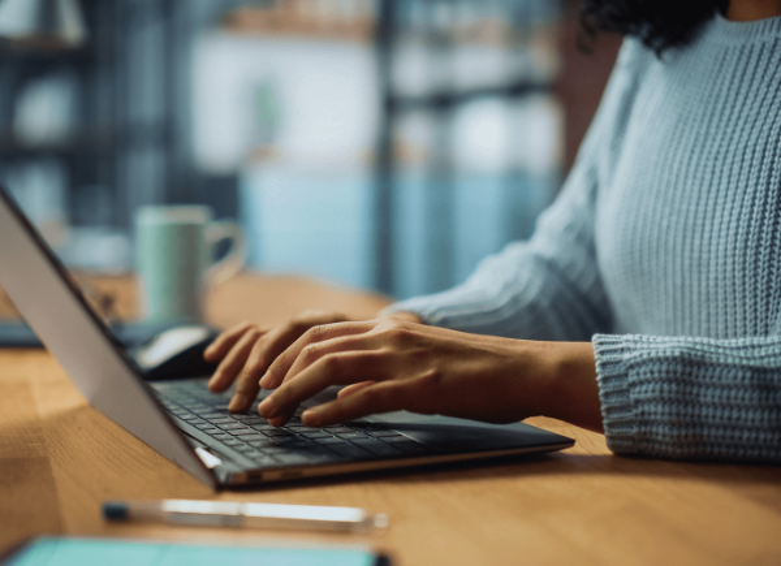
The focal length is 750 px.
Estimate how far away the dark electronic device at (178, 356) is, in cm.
76.4
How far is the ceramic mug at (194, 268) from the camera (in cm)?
111.0
